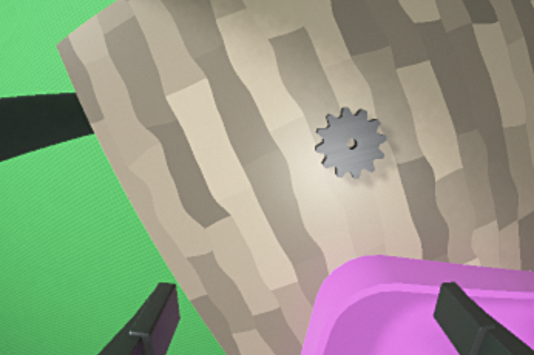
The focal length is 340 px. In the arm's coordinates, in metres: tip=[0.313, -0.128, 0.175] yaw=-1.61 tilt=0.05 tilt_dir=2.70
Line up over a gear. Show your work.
Gear: at (340, 138)
Going straight down, the gripper lands at: (296, 200)
Offset right in the image ≈ 0.026 m
Offset up in the image ≈ 0.046 m
Image right, in the arm's axes = (cos(yaw), sin(yaw)) = (cos(-1.61), sin(-1.61)) = (-0.039, -0.999)
Image up, in the arm's axes = (-sin(yaw), cos(yaw)) = (0.999, -0.039)
Move = offset right × image right + offset up × image up = 0.026 × (-0.039, -0.999) + 0.046 × (0.999, -0.039) = (0.045, -0.028) m
Goal = tip + move = (0.313, -0.128) + (0.045, -0.028) = (0.358, -0.156) m
Distance to move = √(0.045² + (-0.028)²) = 0.053 m
Already lined up (within 0.02 m)? 0.053 ≥ 0.02, so no
